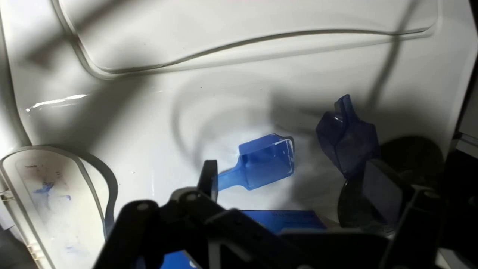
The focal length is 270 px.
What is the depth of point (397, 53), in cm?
41.9
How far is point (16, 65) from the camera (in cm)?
29.4
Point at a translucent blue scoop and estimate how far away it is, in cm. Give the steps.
Location: (264, 165)
Endpoints: (247, 142), (262, 185)
Apparent size = √((262 - 247)² + (185 - 142)²) = 46 px
True size ≈ 6.6 cm
Distance from the camera = focal length × true size / apparent size = 270 × 6.6 / 46 = 38.7 cm
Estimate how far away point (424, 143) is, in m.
0.495
